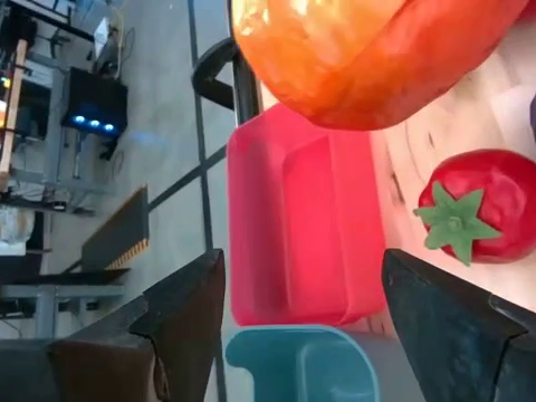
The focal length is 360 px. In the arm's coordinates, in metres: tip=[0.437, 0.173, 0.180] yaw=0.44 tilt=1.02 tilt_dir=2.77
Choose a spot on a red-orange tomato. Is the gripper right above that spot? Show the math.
Red-orange tomato: at (518, 207)
Spot straight below the gripper: (506, 295)
Offset right in the image ≈ 0.030 m
Offset up in the image ≈ 0.038 m
Image right, in the arm's axes = (cos(yaw), sin(yaw)) = (cos(0.44), sin(0.44)) = (0.905, 0.426)
Image up, in the arm's axes = (-sin(yaw), cos(yaw)) = (-0.426, 0.905)
Move = offset right × image right + offset up × image up = 0.030 × (0.905, 0.426) + 0.038 × (-0.426, 0.905) = (0.011, 0.047) m
New position = tip + move = (0.437, 0.173) + (0.011, 0.047) = (0.448, 0.220) m
Length of the move = √(0.011² + 0.047²) = 0.048 m
Lined up (within 0.02 m)? 0.048 ≥ 0.02, so no
